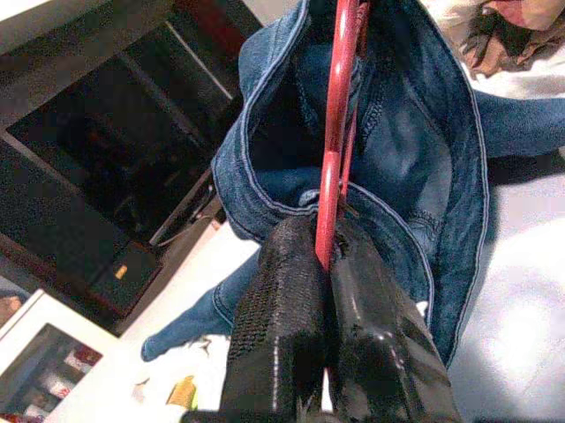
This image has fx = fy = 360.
**Which one is closer to the lens, the point at column 298, row 226 or the point at column 549, row 263, in this image?**
It looks like the point at column 298, row 226 is nearer.

**Which one is closer to the lens, the point at column 35, row 315 or the point at column 319, row 268, in this image?**
It looks like the point at column 319, row 268 is nearer.

**Which one is closer to the lens, the point at column 552, row 100 or the point at column 64, row 330, in this image?**
It looks like the point at column 552, row 100 is nearer.

**At what distance from the camera does the point at column 522, row 117 appear in meters?**
0.227 m.

